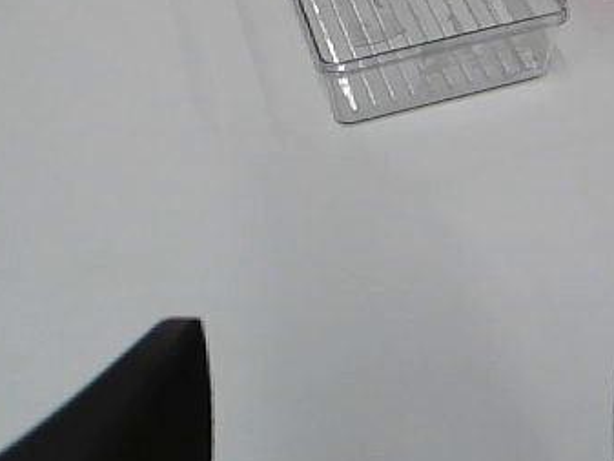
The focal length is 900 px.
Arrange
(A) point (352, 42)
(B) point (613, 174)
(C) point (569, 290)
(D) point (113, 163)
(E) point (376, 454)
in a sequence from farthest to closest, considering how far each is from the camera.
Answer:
(A) point (352, 42) > (D) point (113, 163) > (B) point (613, 174) > (C) point (569, 290) > (E) point (376, 454)

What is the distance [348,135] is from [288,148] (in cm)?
3.2

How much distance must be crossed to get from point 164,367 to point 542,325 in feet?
1.032

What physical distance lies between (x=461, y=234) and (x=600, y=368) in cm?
8.9

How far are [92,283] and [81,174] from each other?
6.6cm

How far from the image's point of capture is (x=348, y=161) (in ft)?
1.503

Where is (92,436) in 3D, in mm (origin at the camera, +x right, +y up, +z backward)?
(-20, -19, -92)

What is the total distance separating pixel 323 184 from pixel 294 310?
0.072 meters

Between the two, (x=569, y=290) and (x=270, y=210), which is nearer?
(x=569, y=290)

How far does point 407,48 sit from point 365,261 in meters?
0.106

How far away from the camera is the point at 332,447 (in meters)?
0.374

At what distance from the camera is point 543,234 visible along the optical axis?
1.382 feet

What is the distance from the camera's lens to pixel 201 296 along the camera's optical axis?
1.382 feet

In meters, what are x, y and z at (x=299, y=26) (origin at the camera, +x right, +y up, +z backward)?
(-0.005, 0.119, -0.520)

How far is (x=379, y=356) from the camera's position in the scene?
0.394 metres

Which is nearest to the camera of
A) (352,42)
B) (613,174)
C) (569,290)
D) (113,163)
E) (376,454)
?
(376,454)

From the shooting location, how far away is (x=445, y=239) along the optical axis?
1.394 ft

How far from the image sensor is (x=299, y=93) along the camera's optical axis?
19.23 inches

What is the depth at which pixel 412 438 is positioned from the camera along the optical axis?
1.222ft

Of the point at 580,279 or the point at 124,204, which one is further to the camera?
the point at 124,204

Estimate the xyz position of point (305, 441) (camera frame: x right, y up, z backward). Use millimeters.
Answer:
(0, -85, -377)

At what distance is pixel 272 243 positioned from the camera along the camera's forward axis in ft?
1.425

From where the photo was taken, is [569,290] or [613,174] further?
[613,174]
